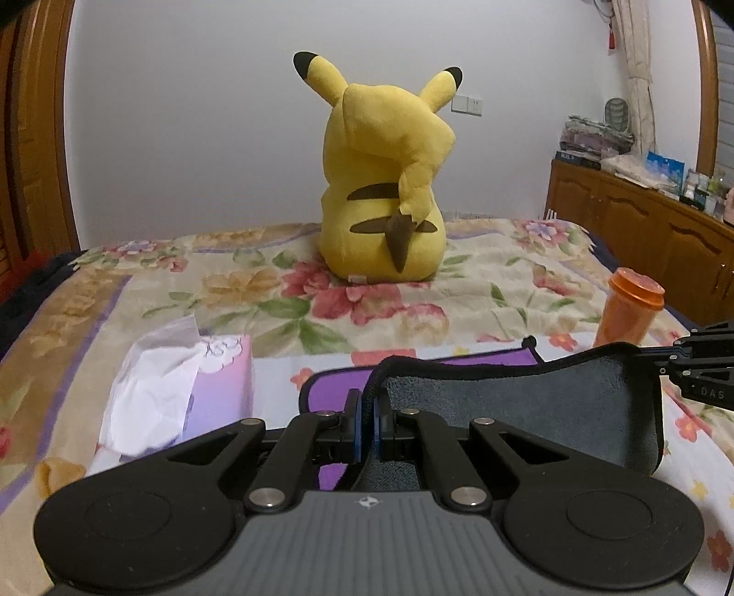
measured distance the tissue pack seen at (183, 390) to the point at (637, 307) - 47 centimetres.
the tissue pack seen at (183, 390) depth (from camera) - 23 centimetres.
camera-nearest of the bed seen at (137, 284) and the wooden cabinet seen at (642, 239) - The bed.
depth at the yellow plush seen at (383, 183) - 54 centimetres.
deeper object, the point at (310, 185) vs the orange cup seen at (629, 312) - The point at (310, 185).
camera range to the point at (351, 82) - 124 centimetres.
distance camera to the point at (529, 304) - 57 centimetres.
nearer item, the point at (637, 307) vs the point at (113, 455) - The point at (113, 455).
